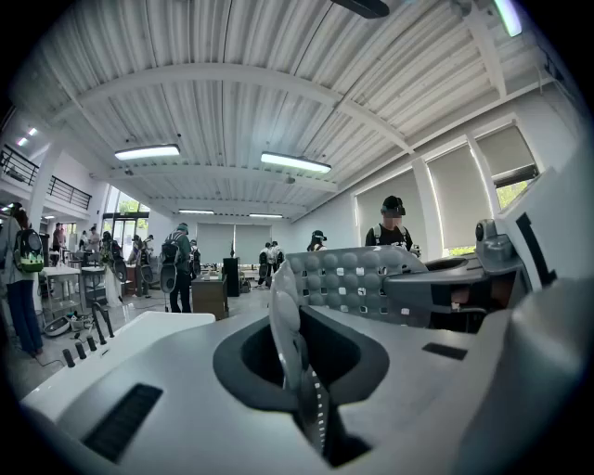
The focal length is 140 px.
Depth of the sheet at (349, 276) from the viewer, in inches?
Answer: I'd say 6.8 in.
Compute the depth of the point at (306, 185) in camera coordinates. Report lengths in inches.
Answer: Close to 122.8 in.
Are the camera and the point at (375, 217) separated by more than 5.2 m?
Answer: no
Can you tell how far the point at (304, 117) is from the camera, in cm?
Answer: 155.4 cm from the camera.
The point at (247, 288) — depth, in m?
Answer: It's 3.950 m away.
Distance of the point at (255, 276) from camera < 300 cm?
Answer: no
